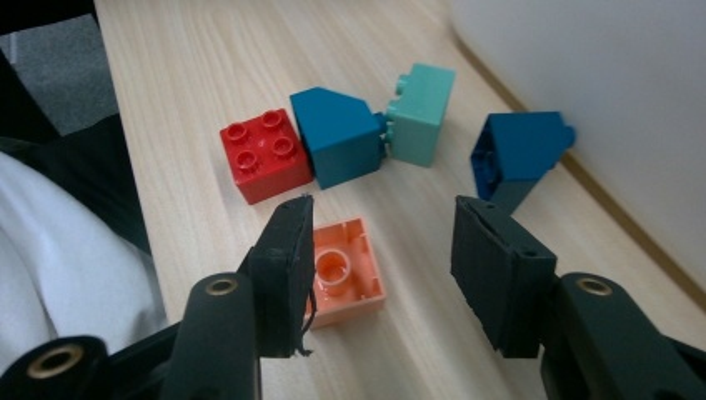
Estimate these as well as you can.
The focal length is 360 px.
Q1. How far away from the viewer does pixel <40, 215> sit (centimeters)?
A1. 19.8 centimeters

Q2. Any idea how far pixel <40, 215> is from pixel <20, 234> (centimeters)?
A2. 1.3 centimeters

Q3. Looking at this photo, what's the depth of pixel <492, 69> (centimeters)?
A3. 18.1 centimeters

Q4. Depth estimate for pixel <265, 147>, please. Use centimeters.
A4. 15.6 centimeters

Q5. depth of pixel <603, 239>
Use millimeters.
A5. 150 millimeters

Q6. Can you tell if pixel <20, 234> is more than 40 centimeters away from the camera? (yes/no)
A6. no

